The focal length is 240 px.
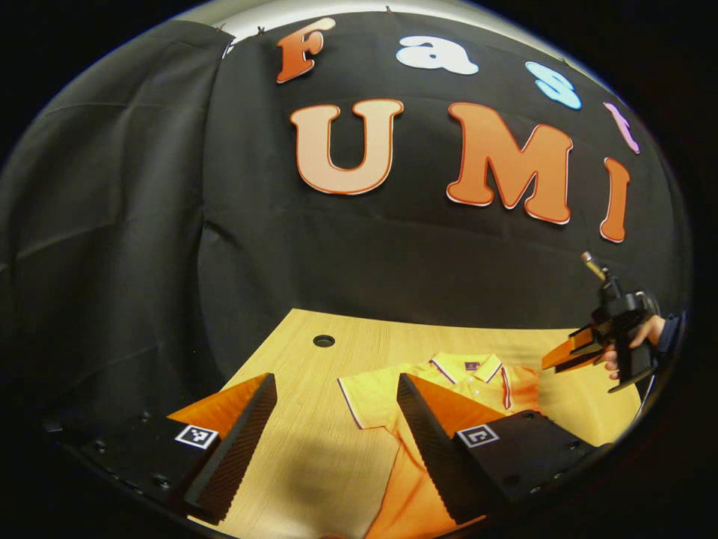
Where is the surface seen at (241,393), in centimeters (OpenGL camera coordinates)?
(-6.6, -8.2, -10.9)

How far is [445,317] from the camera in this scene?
2.161ft

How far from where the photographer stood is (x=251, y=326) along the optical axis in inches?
27.02

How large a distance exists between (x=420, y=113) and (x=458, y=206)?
0.293 meters

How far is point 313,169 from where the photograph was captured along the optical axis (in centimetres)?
57.9

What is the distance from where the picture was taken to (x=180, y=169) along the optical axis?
50.4 centimetres

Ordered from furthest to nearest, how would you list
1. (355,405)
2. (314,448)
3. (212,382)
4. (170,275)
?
(212,382) → (170,275) → (355,405) → (314,448)

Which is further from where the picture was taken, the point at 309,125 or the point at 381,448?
the point at 309,125

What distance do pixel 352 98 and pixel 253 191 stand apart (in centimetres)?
41.8

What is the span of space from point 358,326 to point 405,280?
0.642 feet

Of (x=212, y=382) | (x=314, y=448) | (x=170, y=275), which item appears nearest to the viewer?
(x=314, y=448)

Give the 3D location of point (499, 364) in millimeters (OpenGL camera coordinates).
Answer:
(342, -253, -459)

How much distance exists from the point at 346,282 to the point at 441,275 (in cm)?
26.4

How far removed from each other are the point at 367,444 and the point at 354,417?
0.216ft

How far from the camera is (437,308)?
654 mm

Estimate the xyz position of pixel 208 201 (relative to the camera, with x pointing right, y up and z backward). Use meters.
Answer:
(-0.462, 0.245, -0.610)

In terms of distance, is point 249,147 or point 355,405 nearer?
point 355,405

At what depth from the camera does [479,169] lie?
19.34 inches

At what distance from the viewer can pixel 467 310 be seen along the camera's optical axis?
638 mm

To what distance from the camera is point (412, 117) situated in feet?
1.582

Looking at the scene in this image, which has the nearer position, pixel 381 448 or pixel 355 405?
pixel 381 448

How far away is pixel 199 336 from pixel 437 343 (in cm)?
71.4

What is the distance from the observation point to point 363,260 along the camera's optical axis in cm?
64.1
